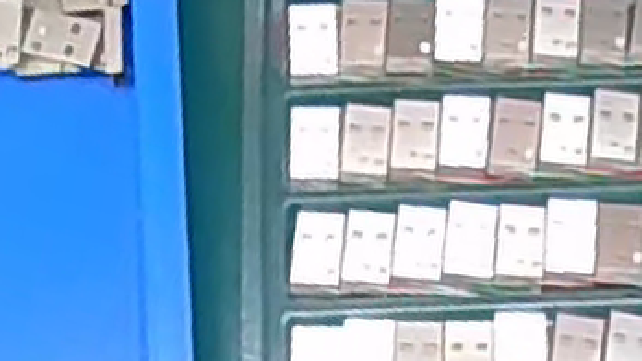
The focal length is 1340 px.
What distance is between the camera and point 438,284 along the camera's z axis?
1.060 ft

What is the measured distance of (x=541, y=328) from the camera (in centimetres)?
31.5

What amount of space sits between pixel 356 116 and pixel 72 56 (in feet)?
0.236

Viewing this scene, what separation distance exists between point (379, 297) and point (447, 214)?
0.086ft

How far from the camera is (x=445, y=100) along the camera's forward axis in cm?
33.5

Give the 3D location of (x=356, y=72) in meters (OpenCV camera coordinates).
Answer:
(0.009, -0.027, 0.342)

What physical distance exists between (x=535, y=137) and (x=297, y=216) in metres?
0.062

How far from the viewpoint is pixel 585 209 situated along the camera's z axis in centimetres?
32.3

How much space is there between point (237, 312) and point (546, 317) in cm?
7.6

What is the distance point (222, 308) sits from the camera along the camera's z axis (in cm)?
33.4

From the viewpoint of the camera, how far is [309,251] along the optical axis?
32.8 cm

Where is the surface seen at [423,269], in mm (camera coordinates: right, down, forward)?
(25, 22, 324)

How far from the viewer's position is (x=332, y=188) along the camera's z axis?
33.3 cm

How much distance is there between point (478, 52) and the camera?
0.339m

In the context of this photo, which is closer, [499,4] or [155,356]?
[155,356]

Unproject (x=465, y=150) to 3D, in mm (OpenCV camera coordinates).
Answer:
(36, -8, 332)

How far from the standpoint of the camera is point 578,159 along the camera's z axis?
1.078ft

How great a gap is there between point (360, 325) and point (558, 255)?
0.051m
